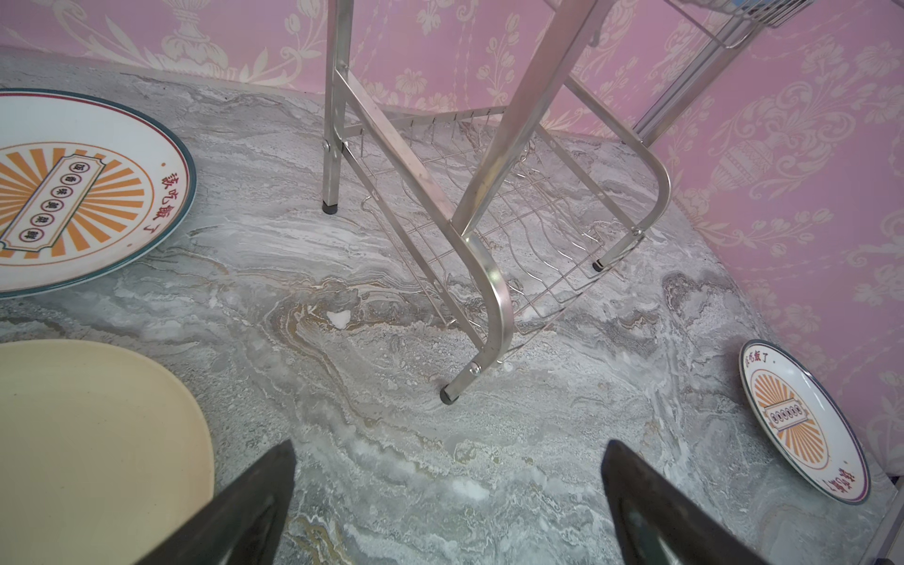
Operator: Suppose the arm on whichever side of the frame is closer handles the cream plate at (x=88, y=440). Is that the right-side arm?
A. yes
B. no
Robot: B
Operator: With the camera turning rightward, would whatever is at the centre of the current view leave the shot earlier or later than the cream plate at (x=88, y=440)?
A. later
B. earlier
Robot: A
